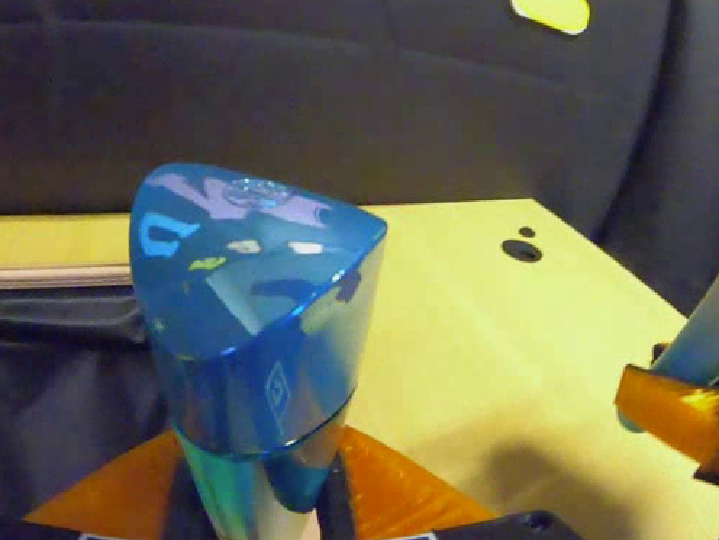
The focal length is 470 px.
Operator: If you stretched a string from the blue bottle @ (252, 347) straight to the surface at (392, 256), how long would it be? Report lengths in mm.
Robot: 436 millimeters
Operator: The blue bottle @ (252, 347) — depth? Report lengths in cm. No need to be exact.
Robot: 6 centimeters
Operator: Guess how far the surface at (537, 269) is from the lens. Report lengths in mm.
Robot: 522 millimeters
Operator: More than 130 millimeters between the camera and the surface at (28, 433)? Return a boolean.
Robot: true
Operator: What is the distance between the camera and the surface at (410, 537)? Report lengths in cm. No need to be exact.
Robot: 8 centimeters
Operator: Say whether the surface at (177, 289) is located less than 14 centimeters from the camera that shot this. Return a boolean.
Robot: true
